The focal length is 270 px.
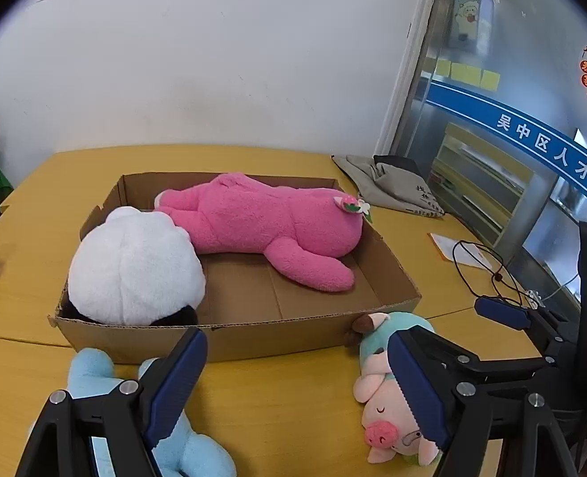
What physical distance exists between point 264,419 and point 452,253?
546 millimetres

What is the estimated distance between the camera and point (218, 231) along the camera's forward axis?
0.379 metres

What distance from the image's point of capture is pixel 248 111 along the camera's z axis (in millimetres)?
827

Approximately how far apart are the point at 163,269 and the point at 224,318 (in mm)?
125

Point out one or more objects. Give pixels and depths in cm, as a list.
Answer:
- blue plush (188,459): 14.1 cm
- cardboard box (250,340): 25.7 cm
- desk (277,401): 25.8 cm

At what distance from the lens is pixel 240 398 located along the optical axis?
0.253 meters

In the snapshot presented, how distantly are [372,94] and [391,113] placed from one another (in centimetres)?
11.7

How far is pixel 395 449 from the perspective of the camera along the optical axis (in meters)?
0.188

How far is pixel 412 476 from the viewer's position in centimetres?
19.1

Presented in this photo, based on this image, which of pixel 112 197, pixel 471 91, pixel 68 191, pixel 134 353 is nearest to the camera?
pixel 134 353

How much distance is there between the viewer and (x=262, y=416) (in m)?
0.241

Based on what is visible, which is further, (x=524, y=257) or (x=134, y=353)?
(x=524, y=257)

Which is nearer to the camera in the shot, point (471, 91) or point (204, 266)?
point (204, 266)

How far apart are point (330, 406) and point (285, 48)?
0.908m

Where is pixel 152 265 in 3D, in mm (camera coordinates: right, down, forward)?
(-126, 23, 222)

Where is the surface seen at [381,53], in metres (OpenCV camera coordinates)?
(0.306, -0.656, 0.776)

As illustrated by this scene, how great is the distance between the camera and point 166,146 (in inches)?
30.91

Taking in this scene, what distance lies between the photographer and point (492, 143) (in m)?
0.643
